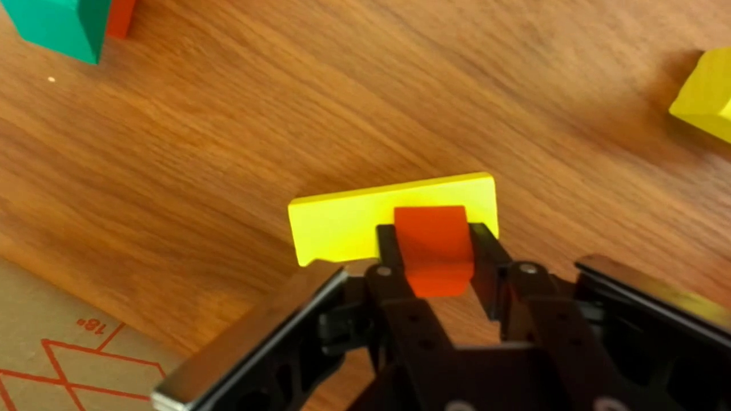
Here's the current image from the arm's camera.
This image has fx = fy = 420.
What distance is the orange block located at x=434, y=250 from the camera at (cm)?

Around 15.7 centimeters.

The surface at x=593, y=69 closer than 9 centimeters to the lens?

No

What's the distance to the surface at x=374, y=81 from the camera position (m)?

It's 0.188 meters away.

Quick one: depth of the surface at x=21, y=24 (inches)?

That's 6.0 inches.

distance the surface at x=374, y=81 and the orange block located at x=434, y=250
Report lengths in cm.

They're about 8.2 centimeters apart.

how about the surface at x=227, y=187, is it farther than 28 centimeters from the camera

No

